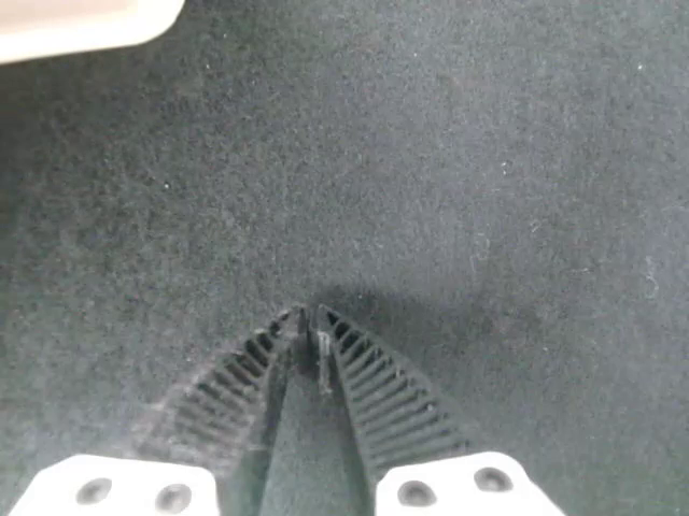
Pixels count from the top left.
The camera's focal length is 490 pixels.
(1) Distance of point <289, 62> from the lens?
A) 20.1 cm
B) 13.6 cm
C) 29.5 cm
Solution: B) 13.6 cm
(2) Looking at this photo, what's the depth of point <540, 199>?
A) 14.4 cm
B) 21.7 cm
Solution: A) 14.4 cm
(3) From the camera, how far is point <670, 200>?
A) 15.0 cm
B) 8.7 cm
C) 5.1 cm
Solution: A) 15.0 cm
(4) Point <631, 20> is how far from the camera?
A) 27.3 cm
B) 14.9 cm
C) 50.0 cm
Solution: B) 14.9 cm
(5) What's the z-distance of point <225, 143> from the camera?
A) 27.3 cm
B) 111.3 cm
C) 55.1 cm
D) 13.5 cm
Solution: D) 13.5 cm
